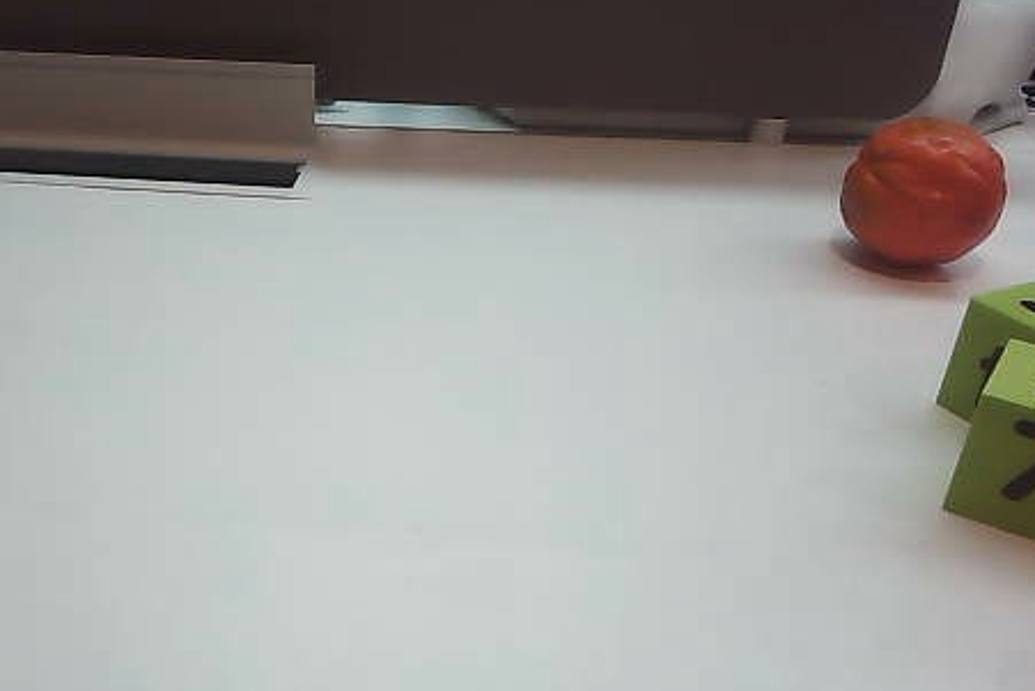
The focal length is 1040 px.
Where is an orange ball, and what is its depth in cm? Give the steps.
Pixel: (925, 182)
Edges: (869, 137), (976, 244)
Span in the image = sqrt((976 - 869)^2 + (244 - 137)^2) = 151 px
True span: about 7.8 cm
Distance = focal length * true span / span in the image = 1040 * 7.8 / 151 = 53.7 cm
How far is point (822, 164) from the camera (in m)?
0.723
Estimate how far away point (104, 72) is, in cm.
73.3
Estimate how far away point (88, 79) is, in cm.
73.6
